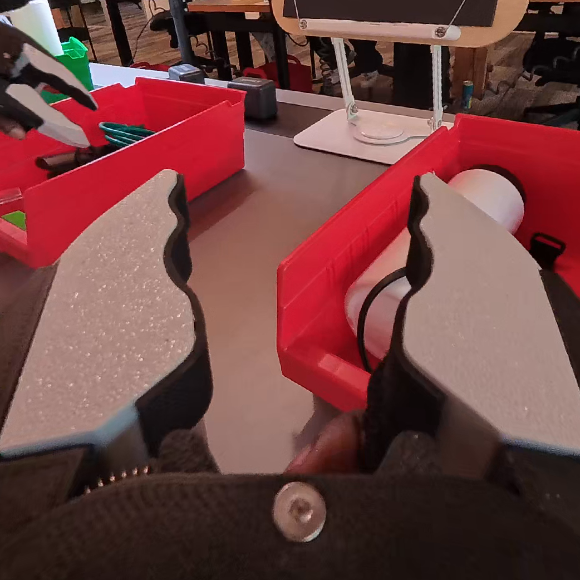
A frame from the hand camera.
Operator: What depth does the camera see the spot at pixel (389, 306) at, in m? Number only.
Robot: 0.287
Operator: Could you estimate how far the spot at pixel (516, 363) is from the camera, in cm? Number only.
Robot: 7.4
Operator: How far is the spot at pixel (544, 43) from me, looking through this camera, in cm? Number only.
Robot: 164.8
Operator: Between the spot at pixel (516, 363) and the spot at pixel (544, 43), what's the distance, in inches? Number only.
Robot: 84.0
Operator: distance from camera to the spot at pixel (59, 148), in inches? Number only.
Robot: 22.0
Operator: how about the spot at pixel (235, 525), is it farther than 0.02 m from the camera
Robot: Yes.
